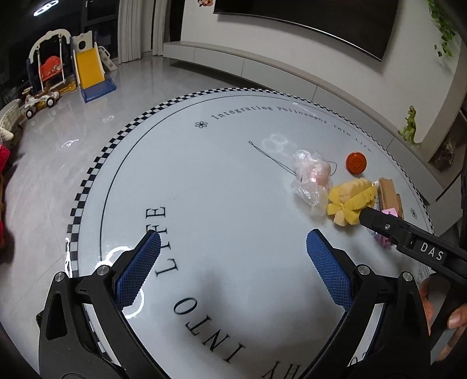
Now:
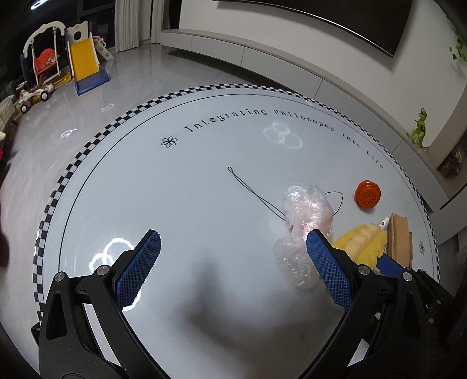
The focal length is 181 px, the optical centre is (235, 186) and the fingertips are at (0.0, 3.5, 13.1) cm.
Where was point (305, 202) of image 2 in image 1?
[308, 159]
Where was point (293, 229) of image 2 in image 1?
[302, 178]
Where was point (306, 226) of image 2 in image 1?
[312, 172]
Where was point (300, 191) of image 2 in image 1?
[304, 153]
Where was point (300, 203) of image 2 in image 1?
[305, 159]
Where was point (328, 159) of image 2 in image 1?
[322, 141]
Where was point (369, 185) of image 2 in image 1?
[356, 154]
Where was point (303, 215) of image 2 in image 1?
[308, 166]
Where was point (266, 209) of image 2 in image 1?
[280, 168]
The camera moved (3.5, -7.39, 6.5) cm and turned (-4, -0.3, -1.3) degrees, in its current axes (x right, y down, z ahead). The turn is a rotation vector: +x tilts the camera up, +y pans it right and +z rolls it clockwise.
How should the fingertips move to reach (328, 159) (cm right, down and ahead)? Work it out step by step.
In image 1: (322, 141)
Lens distortion: too large to triangulate
Depth ≈ 29.2 cm
Right of the camera ≈ 16.7 cm
Down from the camera ≈ -4.9 cm
From the fingertips = (right, down, depth) - fingertips = (16.7, -4.9, 29.2) - (0.0, 3.5, 13.1) = (16.7, -8.4, 16.1) cm
Would the fingertips close on that exact spot? no
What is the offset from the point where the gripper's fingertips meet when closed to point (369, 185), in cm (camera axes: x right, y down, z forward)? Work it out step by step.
In image 1: (356, 154)
Lens distortion: too large to triangulate
Depth ≈ 21.6 cm
Right of the camera ≈ 20.1 cm
Down from the camera ≈ -0.1 cm
From the fingertips = (right, down, depth) - fingertips = (20.1, -0.1, 21.6) - (0.0, 3.5, 13.1) = (20.1, -3.6, 8.5) cm
Would the fingertips close on that exact spot? no
